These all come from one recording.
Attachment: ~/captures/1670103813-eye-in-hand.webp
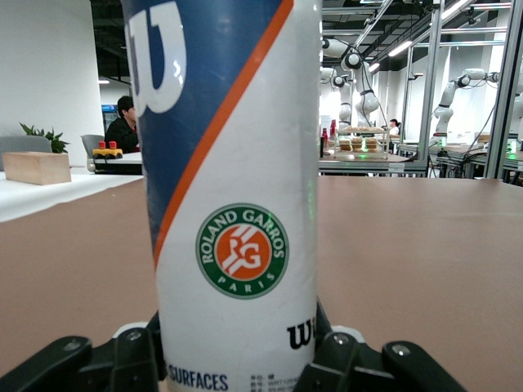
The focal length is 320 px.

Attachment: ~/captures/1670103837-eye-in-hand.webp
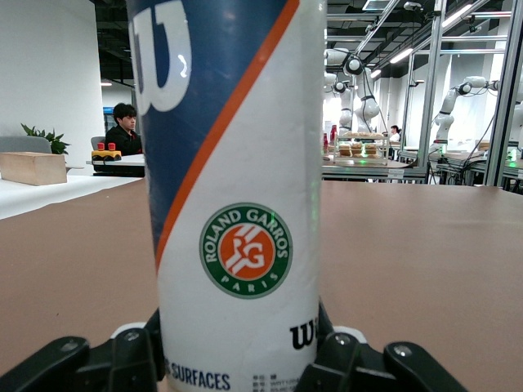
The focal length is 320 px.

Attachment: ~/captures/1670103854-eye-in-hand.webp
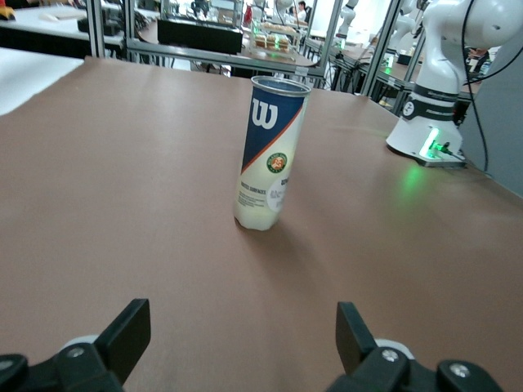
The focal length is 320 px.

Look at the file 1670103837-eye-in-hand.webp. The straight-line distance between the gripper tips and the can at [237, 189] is 9.4 cm.
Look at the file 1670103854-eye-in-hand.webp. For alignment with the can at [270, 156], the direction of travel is right.
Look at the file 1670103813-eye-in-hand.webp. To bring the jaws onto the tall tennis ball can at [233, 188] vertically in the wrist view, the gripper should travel 7.1 cm up.
